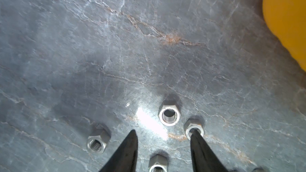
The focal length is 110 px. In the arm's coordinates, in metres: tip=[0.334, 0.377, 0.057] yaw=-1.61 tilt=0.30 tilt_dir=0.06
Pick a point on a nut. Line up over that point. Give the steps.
Nut: pixel (158, 166)
Going straight down, the gripper lands at: (164, 113)
Error right in the image ≈ -0.008 m
Error up in the image ≈ -0.068 m
Image right, in the arm's axes = (cos(yaw), sin(yaw)) = (cos(-1.61), sin(-1.61)) = (-0.039, -0.999)
Image up, in the arm's axes = (-sin(yaw), cos(yaw)) = (0.999, -0.039)
Move = error right × image right + error up × image up = -0.008 × (-0.039, -0.999) + (-0.068) × (0.999, -0.039) = (-0.068, 0.011) m
New position = tip + move = (0.334, 0.377) + (-0.068, 0.011) = (0.266, 0.388) m
Length of the move = √((-0.068)² + 0.011²) = 0.069 m
Already lined up (within 0.02 m)? 0.069 ≥ 0.02, so no
